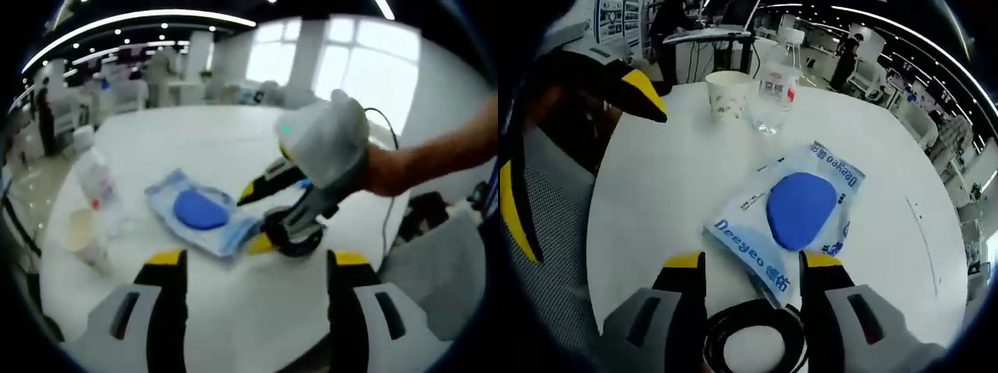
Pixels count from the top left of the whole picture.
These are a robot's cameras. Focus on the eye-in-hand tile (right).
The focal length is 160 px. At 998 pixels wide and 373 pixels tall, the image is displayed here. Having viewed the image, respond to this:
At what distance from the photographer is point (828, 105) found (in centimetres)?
38.7

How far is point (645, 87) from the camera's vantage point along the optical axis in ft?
0.260

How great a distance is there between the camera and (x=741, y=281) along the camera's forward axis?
13.3 centimetres

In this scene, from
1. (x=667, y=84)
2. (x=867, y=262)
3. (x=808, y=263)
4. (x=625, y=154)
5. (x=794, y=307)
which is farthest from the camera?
(x=667, y=84)

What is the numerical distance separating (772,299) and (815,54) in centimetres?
540.7

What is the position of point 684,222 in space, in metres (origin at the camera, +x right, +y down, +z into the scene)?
(-0.069, 0.039, 0.157)

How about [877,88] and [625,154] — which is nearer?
[625,154]

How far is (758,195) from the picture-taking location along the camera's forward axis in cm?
17.5

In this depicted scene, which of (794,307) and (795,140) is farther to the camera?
(795,140)

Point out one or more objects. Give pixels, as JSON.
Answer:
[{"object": "black tape roll", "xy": [754, 342]}]

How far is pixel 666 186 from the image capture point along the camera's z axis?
6.94 inches

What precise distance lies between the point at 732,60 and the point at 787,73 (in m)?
1.584

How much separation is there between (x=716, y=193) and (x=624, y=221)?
0.116 metres

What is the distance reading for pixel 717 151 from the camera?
0.720 ft

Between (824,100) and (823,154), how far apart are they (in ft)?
0.942

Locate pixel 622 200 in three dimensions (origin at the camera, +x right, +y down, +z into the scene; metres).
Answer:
(-0.156, 0.020, 0.154)

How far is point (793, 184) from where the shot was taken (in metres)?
0.189

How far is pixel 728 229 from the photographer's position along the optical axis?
0.142 meters
